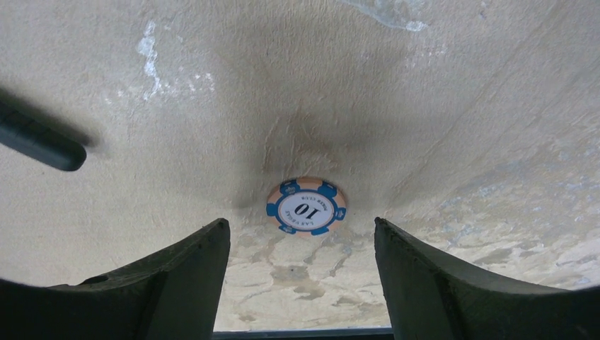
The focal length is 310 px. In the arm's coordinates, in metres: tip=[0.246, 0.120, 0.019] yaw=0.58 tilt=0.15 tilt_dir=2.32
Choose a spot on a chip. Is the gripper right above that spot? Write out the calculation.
Chip: at (307, 201)
Where the gripper would land: (302, 213)
Gap right in the image ≈ 0.002 m
Gap up in the image ≈ 0.009 m
Image right, in the arm's axes = (cos(yaw), sin(yaw)) = (cos(0.58), sin(0.58)) = (0.836, 0.548)
Image up, in the arm's axes = (-sin(yaw), cos(yaw)) = (-0.548, 0.836)
Move = gap right * image right + gap up * image up = 0.002 * (0.836, 0.548) + 0.009 * (-0.548, 0.836) = (-0.003, 0.009) m
Target = tip + move = (0.246, 0.120) + (-0.003, 0.009) = (0.243, 0.129) m
Length of the move = sqrt((-0.003)^2 + 0.009^2) = 0.009 m
Lined up (within 0.02 m)? 0.009 < 0.02, so yes
